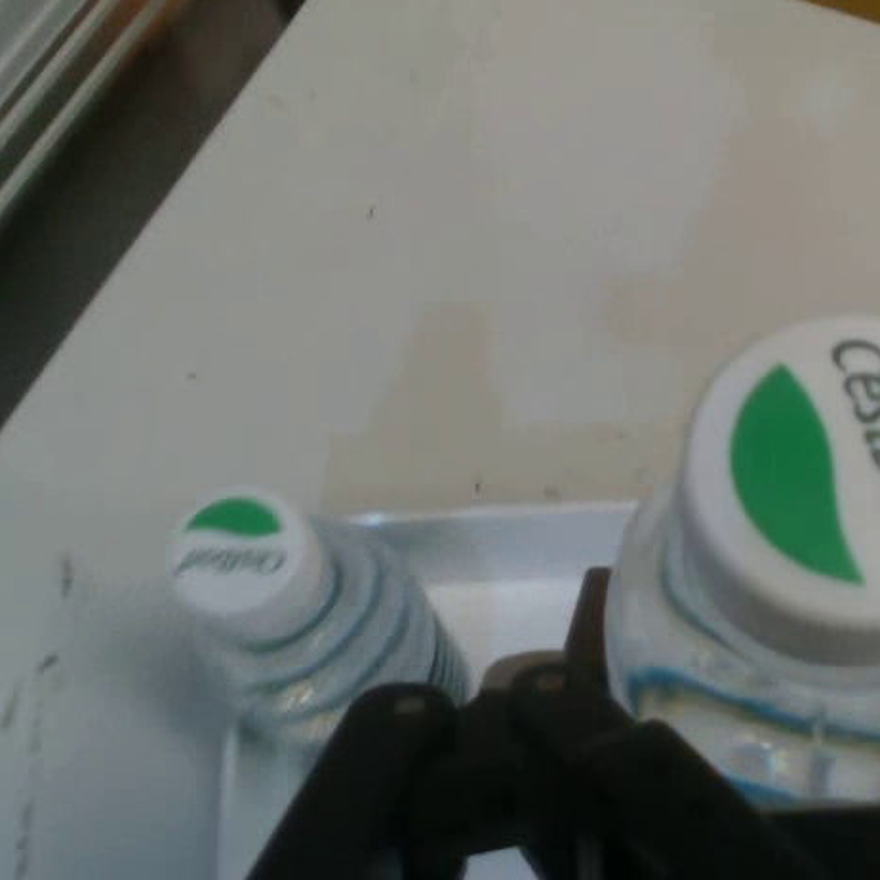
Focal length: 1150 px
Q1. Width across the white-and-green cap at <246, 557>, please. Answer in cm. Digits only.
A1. 3.8

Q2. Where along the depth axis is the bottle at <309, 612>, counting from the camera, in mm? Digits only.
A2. 283

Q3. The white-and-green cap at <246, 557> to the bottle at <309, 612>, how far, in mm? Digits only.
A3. 27

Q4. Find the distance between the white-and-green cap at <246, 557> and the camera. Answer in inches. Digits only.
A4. 10.4

